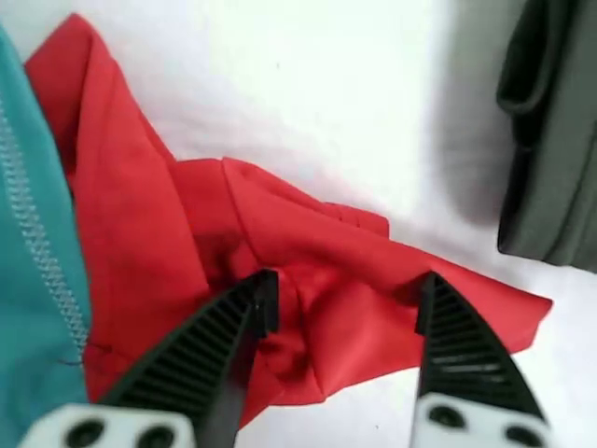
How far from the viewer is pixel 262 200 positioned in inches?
4.76

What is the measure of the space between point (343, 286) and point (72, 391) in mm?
91

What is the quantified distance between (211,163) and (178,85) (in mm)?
28

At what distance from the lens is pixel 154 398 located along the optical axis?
81mm

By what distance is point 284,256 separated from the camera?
0.127 m

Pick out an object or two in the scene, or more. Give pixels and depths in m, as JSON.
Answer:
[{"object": "teal stitched-seam garment", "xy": [28, 281], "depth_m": 0.125}, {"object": "rumpled red cloth shirt", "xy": [141, 225], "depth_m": 0.116}]

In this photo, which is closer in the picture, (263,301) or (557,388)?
(263,301)

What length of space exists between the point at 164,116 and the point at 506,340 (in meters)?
0.132

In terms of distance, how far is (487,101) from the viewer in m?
0.127

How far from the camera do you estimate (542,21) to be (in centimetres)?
11.3

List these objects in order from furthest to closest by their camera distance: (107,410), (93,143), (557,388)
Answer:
(557,388) > (93,143) > (107,410)

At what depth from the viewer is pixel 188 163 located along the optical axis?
0.121 metres

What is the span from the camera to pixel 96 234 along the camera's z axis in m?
0.119

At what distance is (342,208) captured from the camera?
0.135 m

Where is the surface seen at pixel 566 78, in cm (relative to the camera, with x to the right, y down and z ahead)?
(6.9, -3.8, 10.9)

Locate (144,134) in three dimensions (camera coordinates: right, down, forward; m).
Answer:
(-0.043, -0.025, 0.118)

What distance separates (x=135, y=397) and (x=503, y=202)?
118 millimetres

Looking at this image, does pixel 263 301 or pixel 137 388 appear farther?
pixel 263 301
